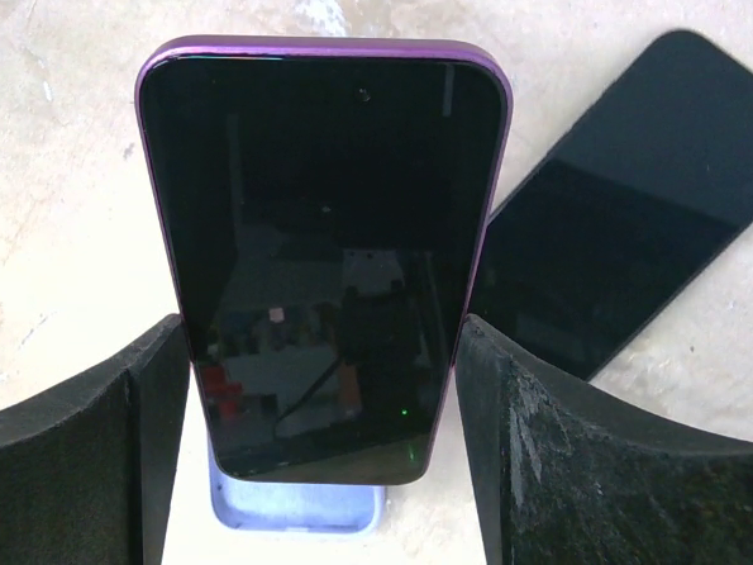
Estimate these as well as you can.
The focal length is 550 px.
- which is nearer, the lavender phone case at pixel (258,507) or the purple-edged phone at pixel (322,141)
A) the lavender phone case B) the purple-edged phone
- B
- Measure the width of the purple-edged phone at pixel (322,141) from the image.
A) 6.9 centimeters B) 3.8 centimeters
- A
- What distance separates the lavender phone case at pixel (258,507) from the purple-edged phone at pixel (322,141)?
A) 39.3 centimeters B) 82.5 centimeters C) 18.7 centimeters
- C
